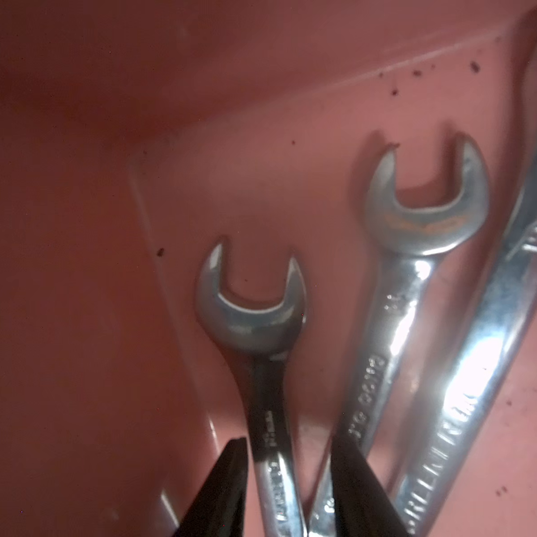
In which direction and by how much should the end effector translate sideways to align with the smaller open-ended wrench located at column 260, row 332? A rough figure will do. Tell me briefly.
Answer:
1 centimeter to the left, roughly.
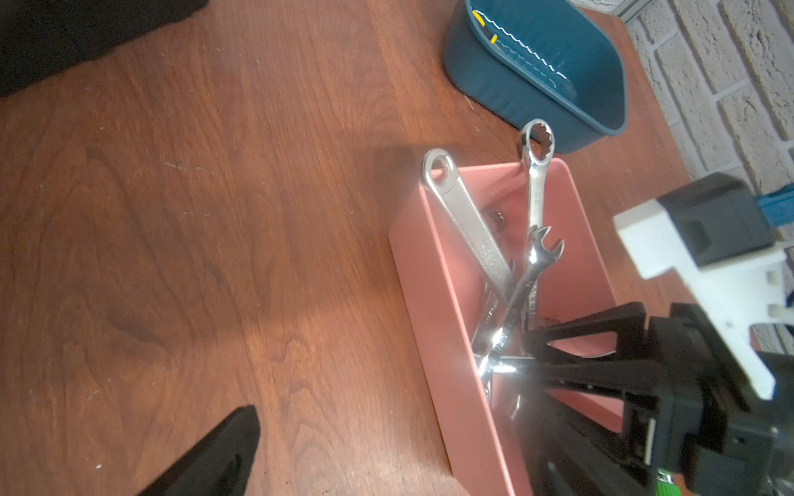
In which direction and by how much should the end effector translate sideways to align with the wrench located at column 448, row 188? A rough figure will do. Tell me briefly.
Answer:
4 centimeters to the right, roughly.
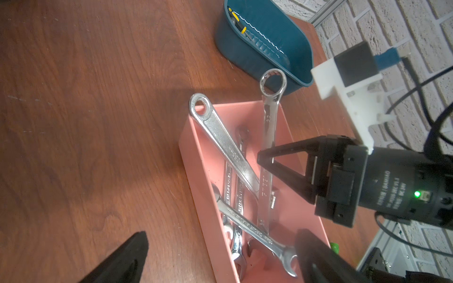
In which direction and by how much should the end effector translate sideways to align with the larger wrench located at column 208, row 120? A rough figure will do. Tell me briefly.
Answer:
2 centimeters to the left, roughly.
